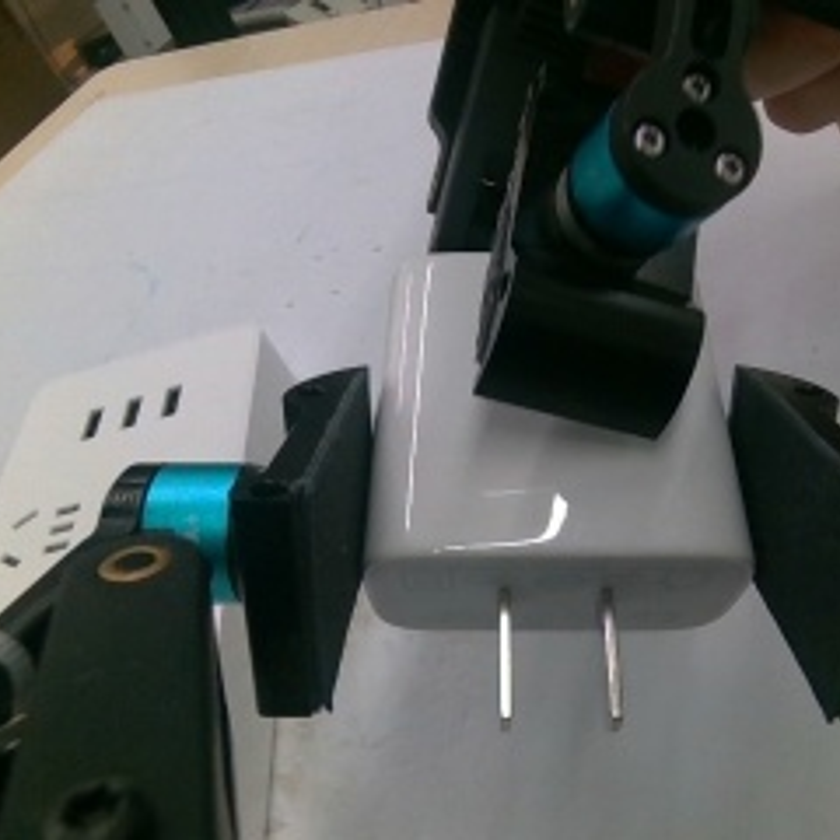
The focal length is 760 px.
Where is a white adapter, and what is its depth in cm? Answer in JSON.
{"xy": [540, 512], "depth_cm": 8.2}
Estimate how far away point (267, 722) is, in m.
0.185
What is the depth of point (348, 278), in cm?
30.8
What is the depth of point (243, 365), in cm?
24.0
